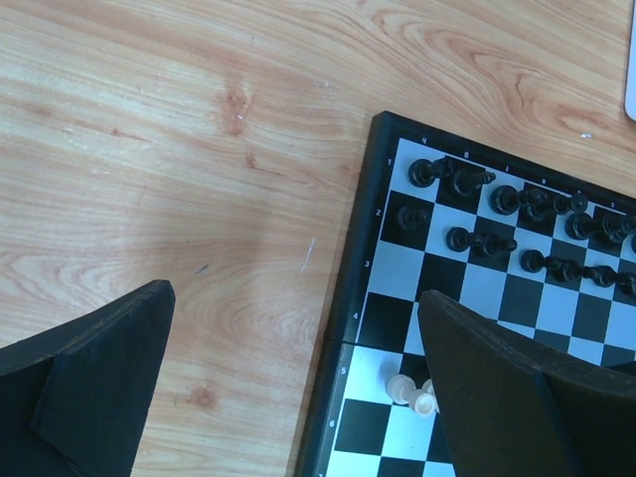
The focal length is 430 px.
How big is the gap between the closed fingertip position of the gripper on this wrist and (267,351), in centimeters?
11.8

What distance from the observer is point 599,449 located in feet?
0.203

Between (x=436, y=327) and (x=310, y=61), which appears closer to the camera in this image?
(x=436, y=327)

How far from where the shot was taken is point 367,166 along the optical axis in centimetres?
26.6

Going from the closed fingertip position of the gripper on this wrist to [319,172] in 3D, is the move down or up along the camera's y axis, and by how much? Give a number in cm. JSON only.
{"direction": "up", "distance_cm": 6.1}

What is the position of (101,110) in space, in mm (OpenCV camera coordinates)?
(-118, -70, 227)

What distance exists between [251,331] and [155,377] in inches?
4.84

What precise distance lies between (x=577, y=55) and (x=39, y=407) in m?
0.393

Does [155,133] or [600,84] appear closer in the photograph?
[155,133]

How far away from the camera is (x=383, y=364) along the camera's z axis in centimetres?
26.1

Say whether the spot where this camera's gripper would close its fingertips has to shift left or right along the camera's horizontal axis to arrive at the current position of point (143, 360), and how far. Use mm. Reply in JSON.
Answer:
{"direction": "left", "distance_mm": 42}

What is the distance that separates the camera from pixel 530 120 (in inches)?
12.46

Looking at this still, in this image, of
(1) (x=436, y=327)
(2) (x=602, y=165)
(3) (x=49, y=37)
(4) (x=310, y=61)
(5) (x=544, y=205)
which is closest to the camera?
(1) (x=436, y=327)

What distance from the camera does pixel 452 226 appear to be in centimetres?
27.6

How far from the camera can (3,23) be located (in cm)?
21.3

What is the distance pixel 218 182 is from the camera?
0.247m

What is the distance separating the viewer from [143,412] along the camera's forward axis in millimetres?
122

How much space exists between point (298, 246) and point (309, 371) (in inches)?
3.02

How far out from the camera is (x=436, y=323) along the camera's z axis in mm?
130

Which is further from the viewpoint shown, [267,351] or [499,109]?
[499,109]

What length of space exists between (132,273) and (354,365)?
0.452 feet

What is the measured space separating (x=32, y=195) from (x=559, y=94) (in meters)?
0.356

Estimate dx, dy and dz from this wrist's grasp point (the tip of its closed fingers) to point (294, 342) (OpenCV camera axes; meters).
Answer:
(-0.006, 0.043, 0.112)

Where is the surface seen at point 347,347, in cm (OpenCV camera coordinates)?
(1.7, 6.4, 25.4)

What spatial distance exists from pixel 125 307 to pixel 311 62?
0.205 m

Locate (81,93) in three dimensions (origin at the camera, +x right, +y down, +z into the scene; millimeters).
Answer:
(-127, -78, 224)

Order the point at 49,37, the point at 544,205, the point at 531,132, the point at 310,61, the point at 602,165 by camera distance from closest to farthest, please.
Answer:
the point at 49,37 < the point at 310,61 < the point at 544,205 < the point at 531,132 < the point at 602,165
